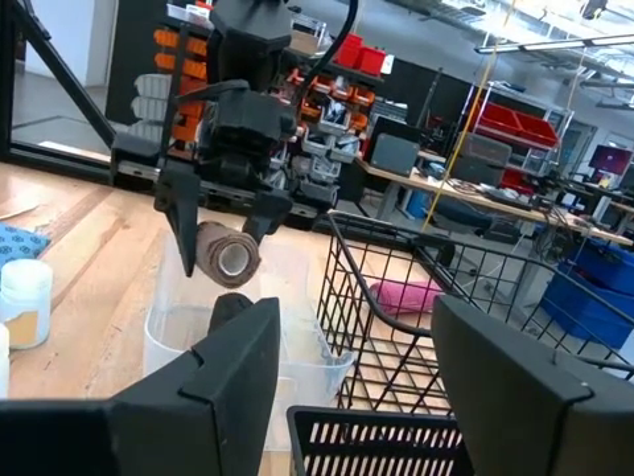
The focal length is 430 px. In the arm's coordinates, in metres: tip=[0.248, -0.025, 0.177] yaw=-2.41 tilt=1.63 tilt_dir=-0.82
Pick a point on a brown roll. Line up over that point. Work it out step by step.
Brown roll: pixel (227, 249)
Spot straight below the gripper: below the image
Offset right in the image ≈ -0.057 m
Offset up in the image ≈ 0.191 m
Image right, in the arm's axes = (cos(yaw), sin(yaw)) = (cos(-2.41), sin(-2.41)) = (-0.744, -0.668)
Image up, in the arm's axes = (-sin(yaw), cos(yaw)) = (0.668, -0.744)
Move = offset right × image right + offset up × image up = -0.057 × (-0.744, -0.668) + 0.191 × (0.668, -0.744) = (0.170, -0.104) m
Goal = tip + move = (0.248, -0.025) + (0.170, -0.104) = (0.418, -0.129) m
Length of the move = √(0.170² + (-0.104)²) = 0.199 m
Lined up to begin with (within 0.02 m)? 0.199 ≥ 0.02, so no
